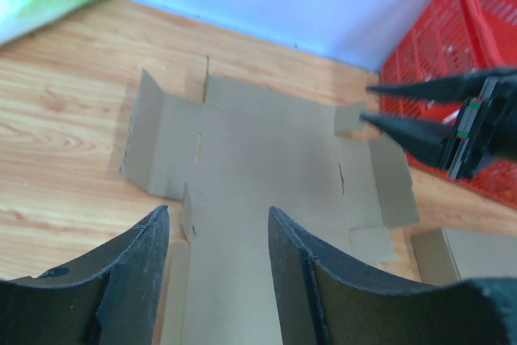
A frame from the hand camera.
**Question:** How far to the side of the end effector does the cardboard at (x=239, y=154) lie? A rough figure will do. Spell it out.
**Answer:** right by thirty millimetres

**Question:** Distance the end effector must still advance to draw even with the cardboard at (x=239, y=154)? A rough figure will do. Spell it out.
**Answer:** two hundred sixty-two millimetres

